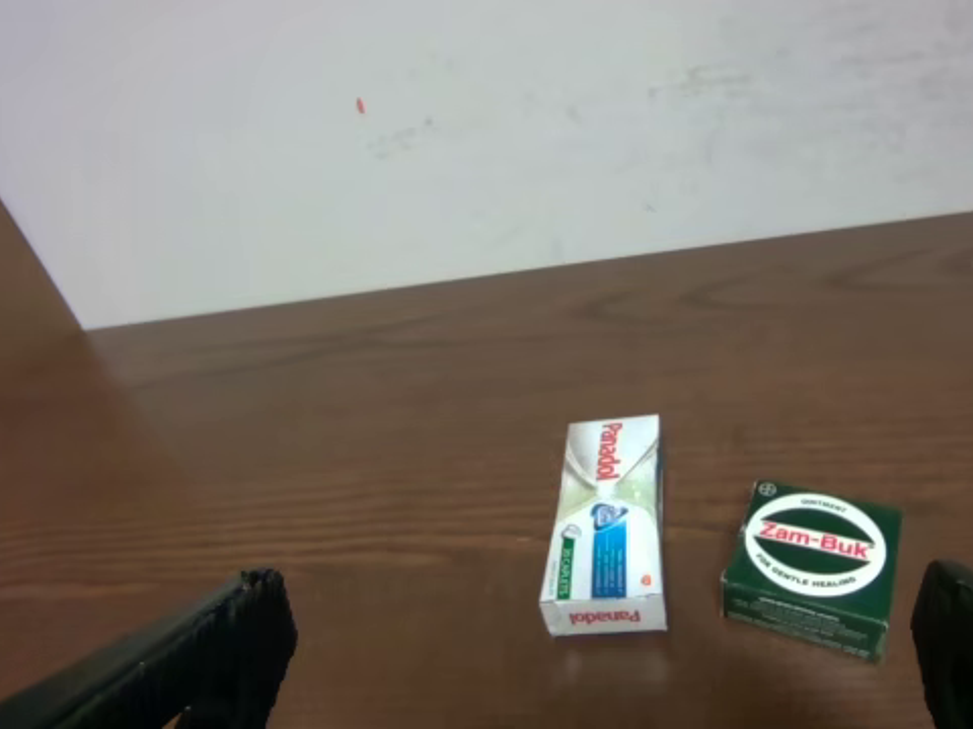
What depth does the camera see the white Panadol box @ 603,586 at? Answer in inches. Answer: Approximately 10.6 inches
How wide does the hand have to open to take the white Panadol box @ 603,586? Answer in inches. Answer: Approximately 1.9 inches
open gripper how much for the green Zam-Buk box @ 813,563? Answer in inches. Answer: Approximately 2.4 inches
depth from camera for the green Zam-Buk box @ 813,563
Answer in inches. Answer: Approximately 10.3 inches
